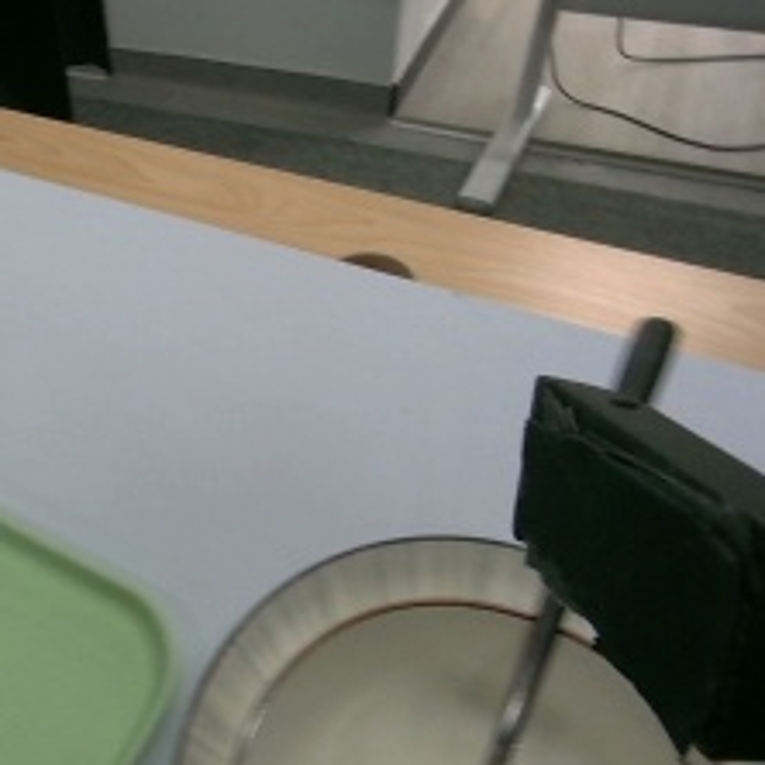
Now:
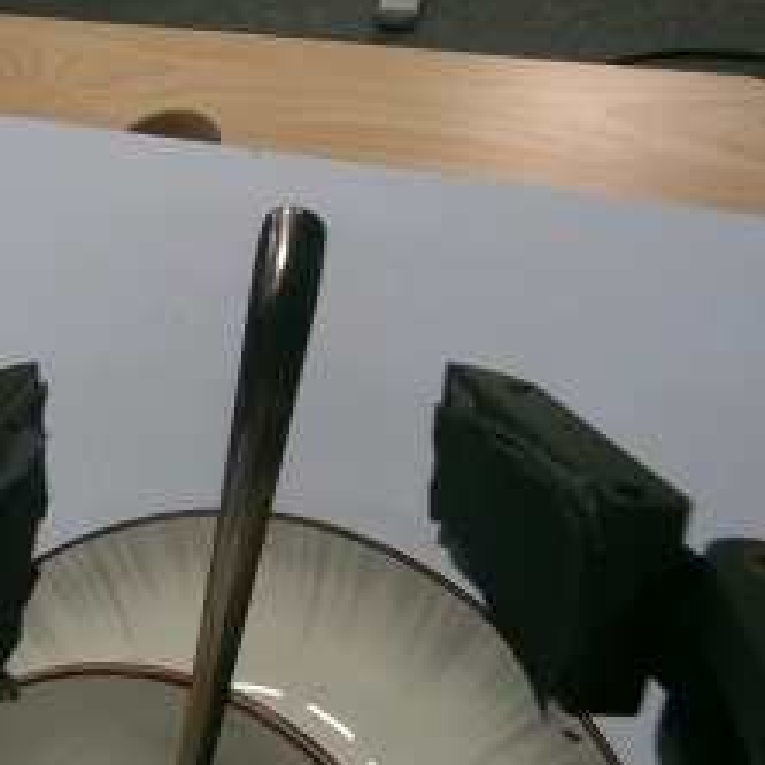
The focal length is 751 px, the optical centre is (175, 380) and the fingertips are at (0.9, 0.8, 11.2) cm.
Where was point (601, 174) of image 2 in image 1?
[732, 353]
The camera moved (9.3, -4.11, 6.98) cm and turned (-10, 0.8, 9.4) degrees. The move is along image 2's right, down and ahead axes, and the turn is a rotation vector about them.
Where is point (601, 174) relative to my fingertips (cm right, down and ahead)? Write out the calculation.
In image 1: (732, 353)
Lens distortion: small
Corrected for the turn = (732, 353) rotated by (10, -0.8, -9.4) degrees = (711, 128)
Parallax in x = 711 - 601 = 110 px
Pixels from centre = 711 - 175 = 536 px
Depth = (focal length · move right - pixels from centre · move ahead) / parallax = (751 · 9.3 - 536 · 6.98) / 110 = (6984.3 - 3741.28) / 110 = 3243.02 / 110 = 29.5 cm
Right of the camera ≈ 16.9 cm
Down from the camera ≈ -8.2 cm
From the fingertips = (right, down, depth) - fingertips = (16.9, -8.2, 29.5) - (0.9, 0.8, 11.2) = (16.0, -9.0, 18.3) cm
Between the fingers? no
